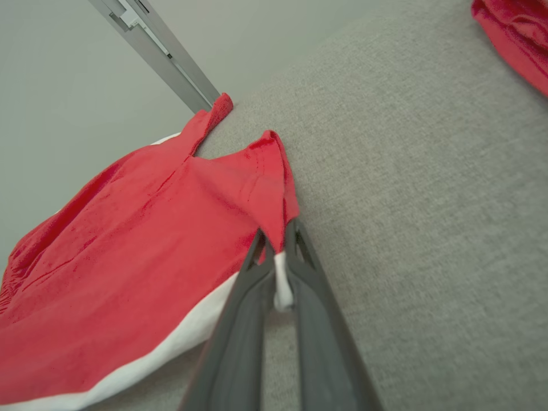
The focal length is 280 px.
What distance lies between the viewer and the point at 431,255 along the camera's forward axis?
11.8cm

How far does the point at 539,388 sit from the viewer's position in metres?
0.083

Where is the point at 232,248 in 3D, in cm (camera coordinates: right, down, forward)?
(-2.3, 2.4, 15.8)

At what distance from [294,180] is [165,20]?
504 mm

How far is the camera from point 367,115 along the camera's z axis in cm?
18.2

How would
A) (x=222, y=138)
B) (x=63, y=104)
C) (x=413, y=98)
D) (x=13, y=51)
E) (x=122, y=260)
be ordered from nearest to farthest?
(x=413, y=98) → (x=122, y=260) → (x=222, y=138) → (x=13, y=51) → (x=63, y=104)

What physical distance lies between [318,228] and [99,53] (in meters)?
0.601

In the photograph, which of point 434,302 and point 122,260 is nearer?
point 434,302

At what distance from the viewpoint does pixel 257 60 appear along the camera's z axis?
0.575m

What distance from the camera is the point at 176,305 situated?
156 mm

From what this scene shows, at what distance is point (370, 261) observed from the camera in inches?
5.09

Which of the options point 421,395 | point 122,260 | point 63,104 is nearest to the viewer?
point 421,395

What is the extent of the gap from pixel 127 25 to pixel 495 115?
1.959 feet

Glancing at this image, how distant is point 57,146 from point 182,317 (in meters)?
0.713

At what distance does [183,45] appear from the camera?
53.9 centimetres

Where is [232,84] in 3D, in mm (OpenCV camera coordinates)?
(-90, -261, 607)

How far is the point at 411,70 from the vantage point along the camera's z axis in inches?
7.25

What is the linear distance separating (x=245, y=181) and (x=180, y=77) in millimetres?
521

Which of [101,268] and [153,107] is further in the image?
[153,107]

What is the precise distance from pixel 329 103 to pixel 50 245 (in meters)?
0.286

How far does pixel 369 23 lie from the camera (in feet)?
0.847

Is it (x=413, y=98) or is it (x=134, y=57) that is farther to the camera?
(x=134, y=57)

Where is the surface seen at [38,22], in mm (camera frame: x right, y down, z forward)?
(-418, -326, 471)
